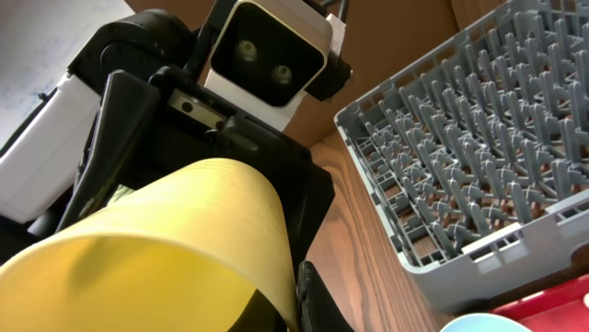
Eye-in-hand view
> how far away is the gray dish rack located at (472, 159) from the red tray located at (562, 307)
9.1 inches
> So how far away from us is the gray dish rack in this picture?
19.3 inches
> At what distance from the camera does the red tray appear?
13.1 inches
